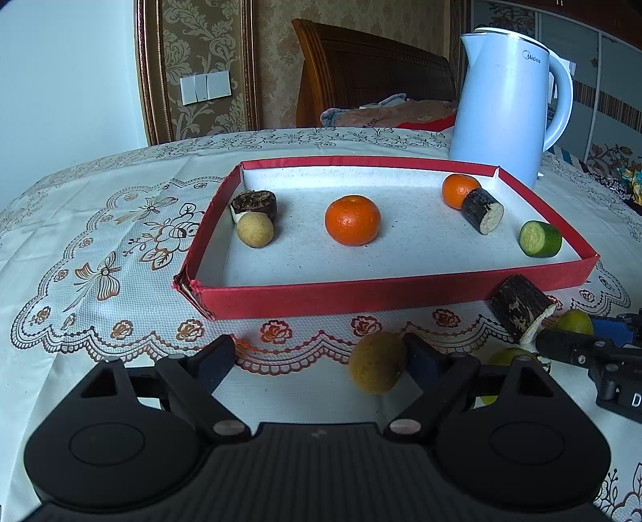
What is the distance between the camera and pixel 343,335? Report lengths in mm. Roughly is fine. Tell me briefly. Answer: It's about 170 mm away.
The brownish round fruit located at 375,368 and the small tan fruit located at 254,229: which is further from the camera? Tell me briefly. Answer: The small tan fruit is further away.
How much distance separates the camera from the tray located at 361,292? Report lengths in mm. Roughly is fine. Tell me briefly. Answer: Close to 165 mm.
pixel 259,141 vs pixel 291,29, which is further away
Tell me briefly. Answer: pixel 291,29
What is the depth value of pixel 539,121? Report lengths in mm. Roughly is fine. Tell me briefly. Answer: Somewhere near 303 mm.
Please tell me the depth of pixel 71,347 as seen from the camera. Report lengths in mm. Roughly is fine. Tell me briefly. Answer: I'd estimate 148 mm.
